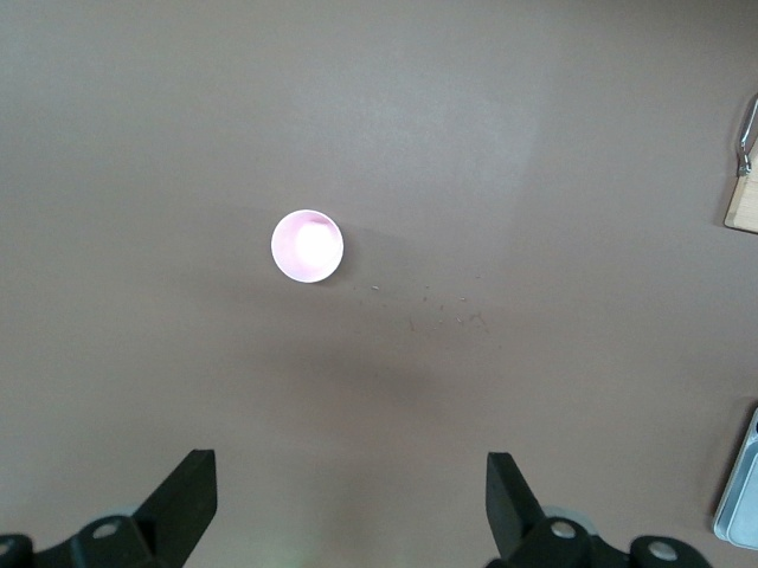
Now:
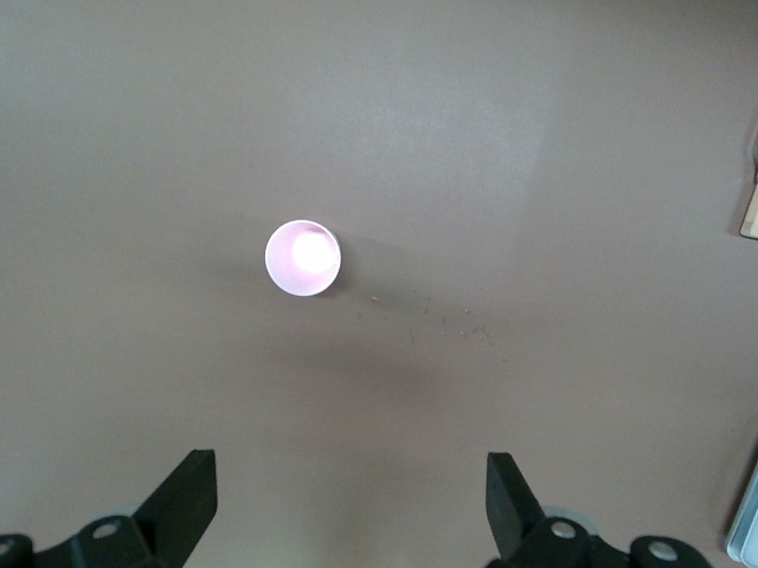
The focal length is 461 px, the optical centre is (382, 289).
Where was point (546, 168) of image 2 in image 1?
[539, 162]
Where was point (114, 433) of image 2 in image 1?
[122, 418]
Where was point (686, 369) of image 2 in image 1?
[674, 355]
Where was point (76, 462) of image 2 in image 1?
[85, 446]
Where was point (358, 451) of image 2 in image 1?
[359, 435]
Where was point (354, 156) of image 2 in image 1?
[356, 150]
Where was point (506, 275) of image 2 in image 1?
[501, 264]
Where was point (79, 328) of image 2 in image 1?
[90, 316]
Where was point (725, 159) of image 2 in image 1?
[709, 153]
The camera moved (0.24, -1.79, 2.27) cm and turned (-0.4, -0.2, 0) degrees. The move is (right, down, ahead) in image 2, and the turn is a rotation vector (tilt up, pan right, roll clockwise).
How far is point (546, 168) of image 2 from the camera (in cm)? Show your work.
Same point in image 1: (539, 162)
Lens distortion: small
Corrected for the turn = (539, 162) rotated by (0.4, 0.2, 0) degrees = (541, 158)
Disparity in y = 158 - 168 = -10 px
Pixels from centre = 158 - 289 = -131 px
Depth = (focal length * move down - pixels from centre * move ahead) / disparity = (461 * (-1.79) - (-131) * 2.27) / (-10) = (-825.19 - (-297.37)) / (-10) = -527.82 / (-10) = 52.8 cm
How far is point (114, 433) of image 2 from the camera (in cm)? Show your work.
Same point in image 1: (122, 418)
Lens distortion: small
Corrected for the turn = (122, 418) rotated by (0.4, 0.2, 0) degrees = (125, 414)
Disparity in y = 414 - 433 = -19 px
Pixels from centre = 414 - 289 = 125 px
Depth = (focal length * move down - pixels from centre * move ahead) / disparity = (461 * (-1.79) - 125 * 2.27) / (-19) = (-825.19 - 283.75) / (-19) = -1108.94 / (-19) = 58.4 cm
